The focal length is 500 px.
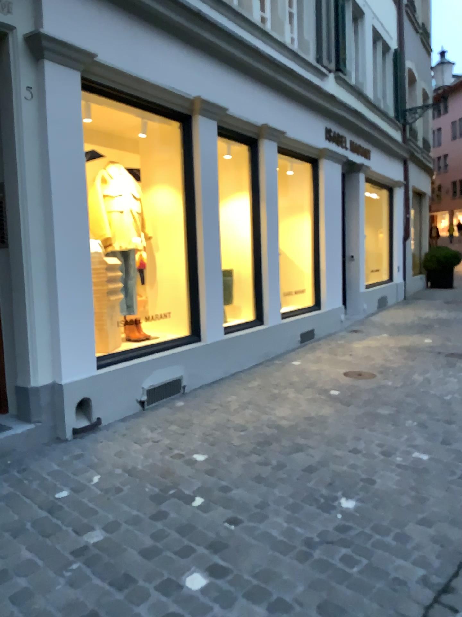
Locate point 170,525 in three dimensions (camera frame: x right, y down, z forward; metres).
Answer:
(-0.29, 1.08, 2.44)

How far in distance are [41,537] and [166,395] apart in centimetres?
217

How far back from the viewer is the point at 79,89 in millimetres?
3779

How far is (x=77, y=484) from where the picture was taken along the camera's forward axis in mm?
2867

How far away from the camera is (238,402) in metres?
4.32

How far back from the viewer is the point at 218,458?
320cm

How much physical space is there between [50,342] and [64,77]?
1.85m

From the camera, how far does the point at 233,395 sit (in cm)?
454

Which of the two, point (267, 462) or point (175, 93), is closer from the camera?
point (267, 462)

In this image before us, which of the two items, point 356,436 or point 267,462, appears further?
point 356,436

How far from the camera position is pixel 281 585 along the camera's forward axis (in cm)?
201

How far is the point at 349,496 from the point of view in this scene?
267 cm

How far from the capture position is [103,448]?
3377 mm

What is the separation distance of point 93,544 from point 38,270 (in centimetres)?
189

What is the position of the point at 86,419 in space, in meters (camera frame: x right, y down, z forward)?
(-1.06, 0.87, 3.74)

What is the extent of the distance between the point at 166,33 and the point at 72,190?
6.11ft

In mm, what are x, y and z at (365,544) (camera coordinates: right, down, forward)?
(606, 1084, 2256)

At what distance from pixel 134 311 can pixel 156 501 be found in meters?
2.54

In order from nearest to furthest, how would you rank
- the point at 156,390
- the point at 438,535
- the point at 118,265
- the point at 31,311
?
the point at 438,535, the point at 31,311, the point at 156,390, the point at 118,265

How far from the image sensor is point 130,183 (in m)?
4.88

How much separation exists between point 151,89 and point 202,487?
10.5 feet

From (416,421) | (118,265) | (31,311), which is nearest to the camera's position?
(31,311)

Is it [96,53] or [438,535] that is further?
[96,53]
